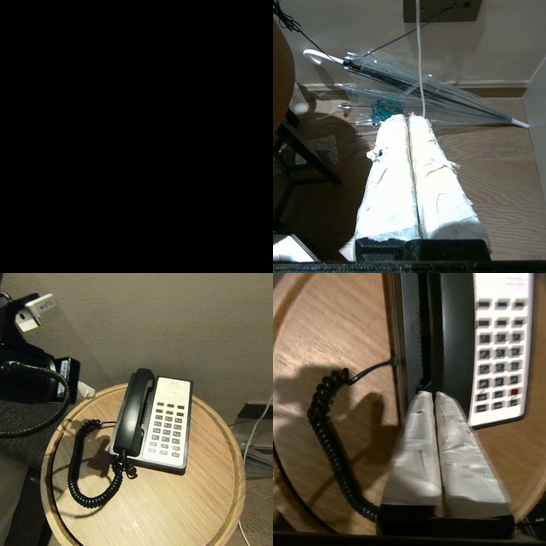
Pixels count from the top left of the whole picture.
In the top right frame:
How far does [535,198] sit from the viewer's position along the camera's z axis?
0.705m

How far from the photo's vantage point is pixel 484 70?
0.761 meters

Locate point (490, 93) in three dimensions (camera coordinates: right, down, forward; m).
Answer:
(0.265, -0.143, 0.839)

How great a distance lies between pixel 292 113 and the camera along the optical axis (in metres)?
0.801

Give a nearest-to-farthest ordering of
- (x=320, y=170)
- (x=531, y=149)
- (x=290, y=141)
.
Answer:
1. (x=290, y=141)
2. (x=320, y=170)
3. (x=531, y=149)

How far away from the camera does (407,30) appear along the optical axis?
0.615m

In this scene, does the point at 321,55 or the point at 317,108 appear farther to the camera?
the point at 317,108

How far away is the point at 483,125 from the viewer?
2.623ft

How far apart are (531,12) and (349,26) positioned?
16.65 inches

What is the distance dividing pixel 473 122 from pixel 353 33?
443 millimetres

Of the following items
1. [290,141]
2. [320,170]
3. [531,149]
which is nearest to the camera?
[290,141]

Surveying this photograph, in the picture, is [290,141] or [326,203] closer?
[290,141]

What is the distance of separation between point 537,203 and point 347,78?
66.0 cm

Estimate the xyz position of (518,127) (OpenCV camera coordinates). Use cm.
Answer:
(33.3, -2.7, 79.2)

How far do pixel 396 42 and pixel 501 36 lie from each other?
266 millimetres

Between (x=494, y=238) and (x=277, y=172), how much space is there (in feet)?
2.165

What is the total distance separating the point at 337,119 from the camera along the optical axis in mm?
822

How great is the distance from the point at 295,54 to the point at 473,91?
1.860ft

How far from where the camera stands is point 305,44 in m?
0.637

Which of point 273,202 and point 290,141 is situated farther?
point 273,202

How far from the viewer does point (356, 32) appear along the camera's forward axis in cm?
61.7

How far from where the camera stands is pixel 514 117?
0.809 metres

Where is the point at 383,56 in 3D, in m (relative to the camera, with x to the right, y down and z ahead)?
(-0.075, -0.226, 0.689)
